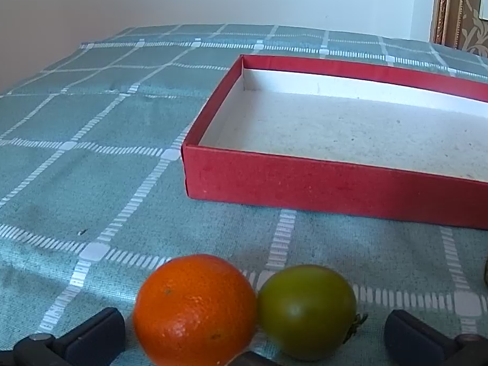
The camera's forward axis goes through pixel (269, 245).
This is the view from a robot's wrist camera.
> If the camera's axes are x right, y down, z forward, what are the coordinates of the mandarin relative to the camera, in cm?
[-1.9, 2.9, 12.0]
